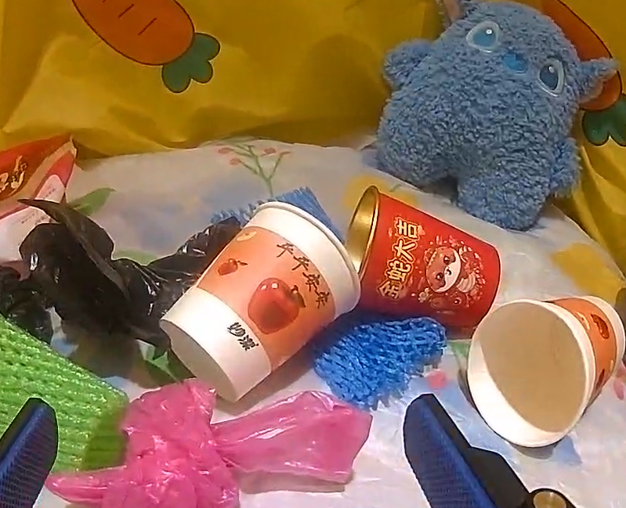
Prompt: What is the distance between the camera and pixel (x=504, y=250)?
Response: Roughly 34.1cm.

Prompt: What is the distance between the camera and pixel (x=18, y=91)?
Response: Roughly 34.4cm.

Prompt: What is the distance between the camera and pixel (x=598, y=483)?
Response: Roughly 19.7cm.

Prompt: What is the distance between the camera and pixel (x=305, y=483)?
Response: Roughly 19.2cm.

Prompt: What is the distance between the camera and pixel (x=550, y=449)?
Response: Roughly 21.5cm.

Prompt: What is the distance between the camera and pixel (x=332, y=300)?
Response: Roughly 23.1cm.

